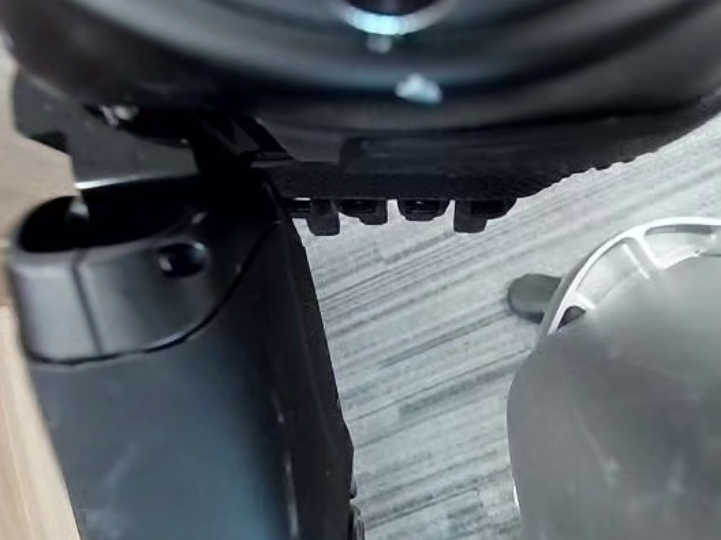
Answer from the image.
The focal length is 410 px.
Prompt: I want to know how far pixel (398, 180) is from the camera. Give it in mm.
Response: Pixel (398, 180) sits about 80 mm away.

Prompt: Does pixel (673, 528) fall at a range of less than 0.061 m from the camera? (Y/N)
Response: N

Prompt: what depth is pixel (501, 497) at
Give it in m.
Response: 0.53 m from the camera.

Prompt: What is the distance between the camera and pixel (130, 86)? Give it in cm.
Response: Looks like 5 cm.

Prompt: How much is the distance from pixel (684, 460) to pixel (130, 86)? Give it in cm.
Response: About 16 cm apart.

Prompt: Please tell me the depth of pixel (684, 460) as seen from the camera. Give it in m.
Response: It's roughly 0.12 m from the lens.

